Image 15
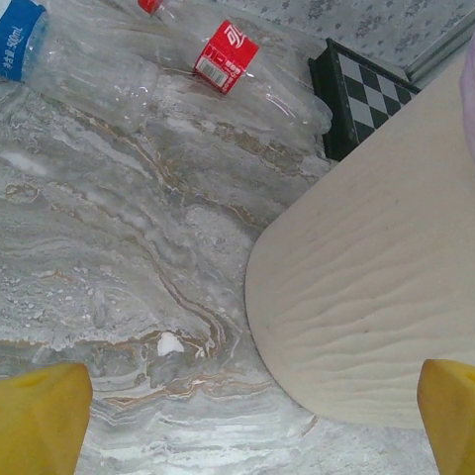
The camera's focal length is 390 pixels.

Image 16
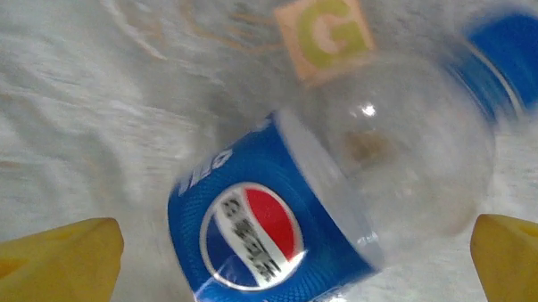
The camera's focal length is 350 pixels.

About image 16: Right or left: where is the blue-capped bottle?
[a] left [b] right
[b]
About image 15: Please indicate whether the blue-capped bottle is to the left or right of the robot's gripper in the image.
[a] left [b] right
[a]
